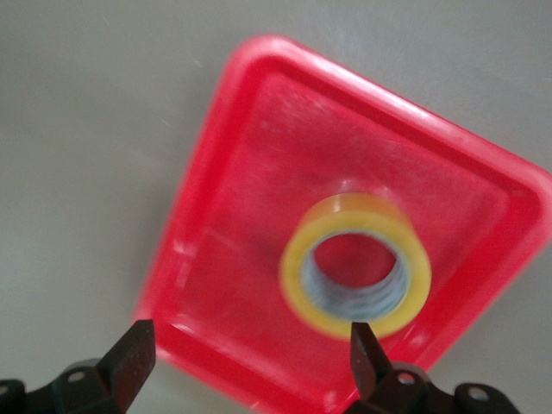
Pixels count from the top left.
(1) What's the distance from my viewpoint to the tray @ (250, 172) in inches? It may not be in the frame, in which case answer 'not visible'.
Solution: Approximately 11.9 in
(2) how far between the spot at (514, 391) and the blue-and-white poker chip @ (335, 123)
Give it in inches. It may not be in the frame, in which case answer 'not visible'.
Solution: not visible
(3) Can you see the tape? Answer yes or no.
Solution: Yes
